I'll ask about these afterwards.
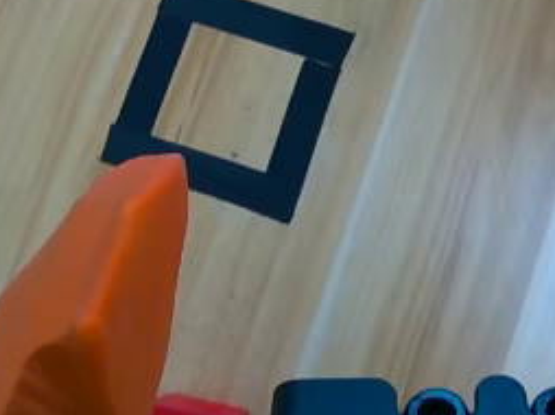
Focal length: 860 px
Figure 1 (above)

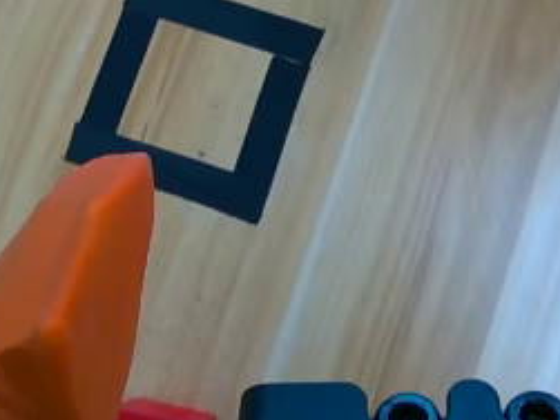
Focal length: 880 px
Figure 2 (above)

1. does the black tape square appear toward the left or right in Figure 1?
left
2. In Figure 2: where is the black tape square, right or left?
left
